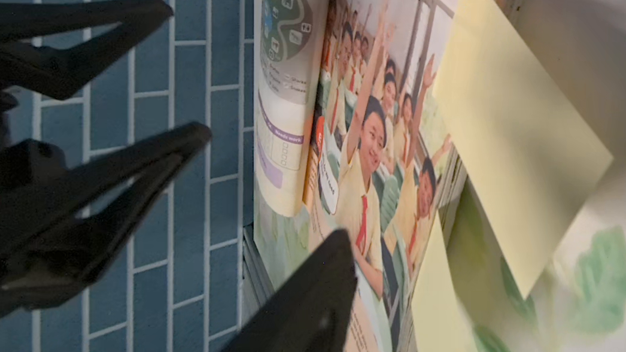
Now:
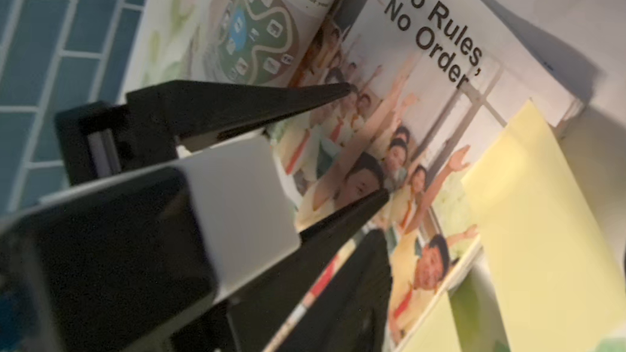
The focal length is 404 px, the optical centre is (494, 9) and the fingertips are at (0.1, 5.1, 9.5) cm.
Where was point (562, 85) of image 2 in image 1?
out of view
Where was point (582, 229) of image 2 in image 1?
[541, 97]
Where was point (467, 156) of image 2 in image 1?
[434, 66]
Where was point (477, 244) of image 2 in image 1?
[451, 154]
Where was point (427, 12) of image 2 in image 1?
out of view
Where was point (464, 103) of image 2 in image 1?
[425, 12]
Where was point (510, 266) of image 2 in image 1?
[482, 164]
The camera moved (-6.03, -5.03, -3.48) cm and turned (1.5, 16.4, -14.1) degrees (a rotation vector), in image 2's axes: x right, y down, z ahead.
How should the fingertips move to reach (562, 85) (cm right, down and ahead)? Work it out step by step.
In image 1: out of view, so can't triangulate
Estimated depth ~ 17.0 cm
Right of the camera ~ 2.8 cm
Down from the camera ~ 3.0 cm
From the fingertips = (right, down, depth) - fingertips = (2.8, 3.0, 17.0) - (0.1, 5.1, 9.5) = (2.7, -2.1, 7.5) cm
If I closed now, would that point be between the fingertips? no
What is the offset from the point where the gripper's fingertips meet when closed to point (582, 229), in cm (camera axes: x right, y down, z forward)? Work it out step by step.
In image 1: (541, 97)
Lens distortion: small
Without the rotation = (541, 97) rotated by (-1.5, -16.4, 14.1) degrees = (401, 104)
Parallax in x = 401 - 582 = -181 px
Pixels from centre = 401 - 494 = -93 px
Depth = (focal length * move right - pixels from centre * move ahead) / parallax = (404 * (-6.03) - (-93) * (-3.48)) / (-181) = (-2436.12 - 323.64) / (-181) = -2759.76 / (-181) = 15.2 cm
Right of the camera ~ 3.3 cm
Down from the camera ~ 7.7 cm
From the fingertips = (right, down, depth) - fingertips = (3.3, 7.7, 15.2) - (0.1, 5.1, 9.5) = (3.2, 2.6, 5.7) cm
If I closed now, would that point be between the fingertips? no
